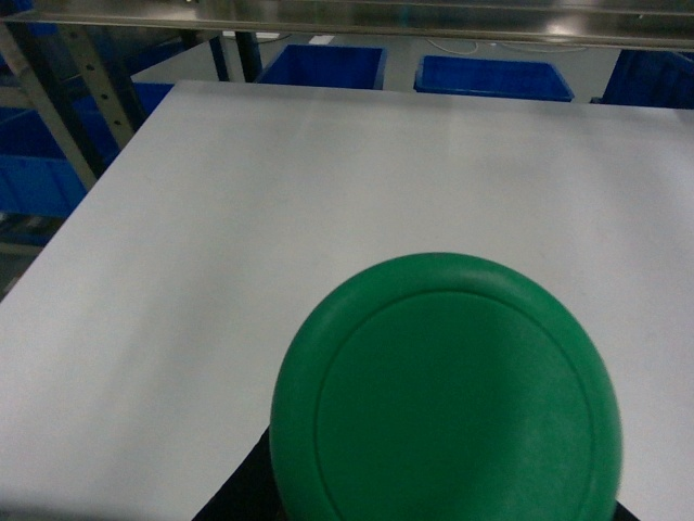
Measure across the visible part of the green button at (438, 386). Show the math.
Actual size ≈ 5.6 cm
Endpoints: (275, 386), (613, 386)
Size in pixels = 613 - 275 = 338 px
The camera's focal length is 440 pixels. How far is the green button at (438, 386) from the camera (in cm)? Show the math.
Distance = focal length * actual size / size in pixels = 440 * 5.6 / 338 = 7.3 cm
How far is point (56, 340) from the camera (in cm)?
34.1
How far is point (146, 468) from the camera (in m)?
0.280
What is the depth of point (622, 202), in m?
0.429
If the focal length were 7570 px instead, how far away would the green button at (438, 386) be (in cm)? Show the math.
Distance = focal length * actual size / size in pixels = 7570 * 5.6 / 338 = 125.4 cm
